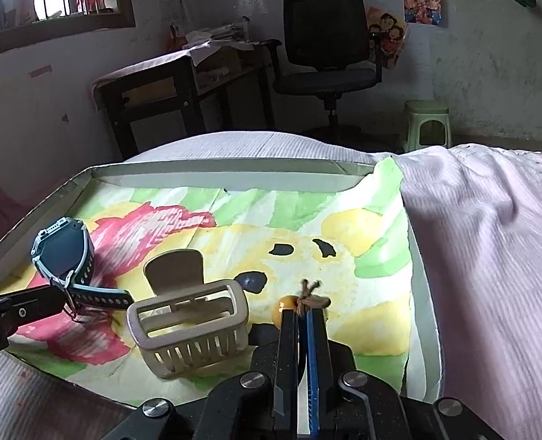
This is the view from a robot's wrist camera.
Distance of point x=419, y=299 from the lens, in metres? Approx. 0.150 metres.
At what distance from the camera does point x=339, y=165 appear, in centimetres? Approx. 29.8 centimetres.
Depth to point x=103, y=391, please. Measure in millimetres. Approx. 126 millimetres.
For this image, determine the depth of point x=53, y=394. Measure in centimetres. Approx. 13.0 centimetres.
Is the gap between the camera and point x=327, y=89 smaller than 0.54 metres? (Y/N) N.
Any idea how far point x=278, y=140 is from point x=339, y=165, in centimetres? Approx. 17.6 centimetres.
